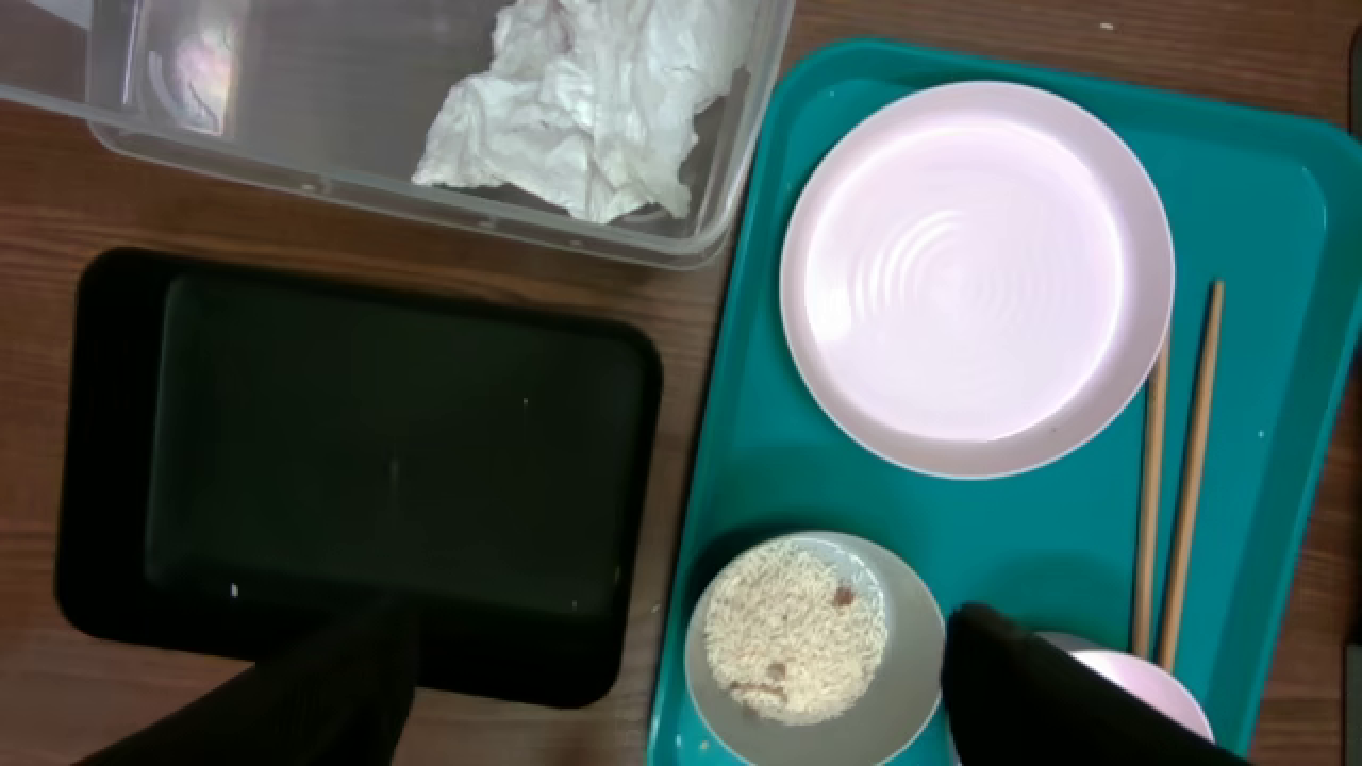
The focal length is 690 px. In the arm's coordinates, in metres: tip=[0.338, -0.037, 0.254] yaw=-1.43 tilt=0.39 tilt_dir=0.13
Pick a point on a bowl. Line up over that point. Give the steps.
Bowl: pixel (873, 733)
Spot straight below the gripper: (676, 419)
Gap right in the image ~ 0.096 m
Gap up in the image ~ -0.148 m
Image right, in the arm's axes = (cos(yaw), sin(yaw)) = (cos(-1.43), sin(-1.43)) = (0.140, -0.990)
Image up, in the arm's axes = (-sin(yaw), cos(yaw)) = (0.990, 0.140)
Move = gap right * image right + gap up * image up = 0.096 * (0.140, -0.990) + (-0.148) * (0.990, 0.140) = (-0.133, -0.116) m
Goal = tip + move = (0.338, -0.037) + (-0.133, -0.116) = (0.205, -0.153) m
Distance to move = sqrt((-0.133)**2 + (-0.116)**2) = 0.176 m
Lined up already (within 0.02 m)? 0.176 >= 0.02, so no
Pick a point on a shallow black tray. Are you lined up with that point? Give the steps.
Shallow black tray: pixel (347, 443)
Spot straight below the gripper: (676, 419)
Gap right in the image ~ -0.168 m
Gap up in the image ~ -0.015 m
Image right, in the arm's axes = (cos(yaw), sin(yaw)) = (cos(-1.43), sin(-1.43)) = (0.140, -0.990)
Image up, in the arm's axes = (-sin(yaw), cos(yaw)) = (0.990, 0.140)
Move = gap right * image right + gap up * image up = -0.168 * (0.140, -0.990) + (-0.015) * (0.990, 0.140) = (-0.038, 0.164) m
Goal = tip + move = (0.338, -0.037) + (-0.038, 0.164) = (0.300, 0.127) m
Distance to move = sqrt((-0.038)**2 + 0.164**2) = 0.168 m
Lined up (within 0.02 m)? 0.168 >= 0.02, so no
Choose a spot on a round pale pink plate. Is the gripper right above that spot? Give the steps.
Round pale pink plate: pixel (975, 264)
Spot straight below the gripper: (676, 419)
Gap right in the image ~ 0.145 m
Gap up in the image ~ 0.078 m
Image right, in the arm's axes = (cos(yaw), sin(yaw)) = (cos(-1.43), sin(-1.43)) = (0.140, -0.990)
Image up, in the arm's axes = (-sin(yaw), cos(yaw)) = (0.990, 0.140)
Move = gap right * image right + gap up * image up = 0.145 * (0.140, -0.990) + 0.078 * (0.990, 0.140) = (0.098, -0.133) m
Goal = tip + move = (0.338, -0.037) + (0.098, -0.133) = (0.436, -0.170) m
Distance to move = sqrt(0.098**2 + (-0.133)**2) = 0.165 m
Lined up (within 0.02 m)? 0.165 >= 0.02, so no
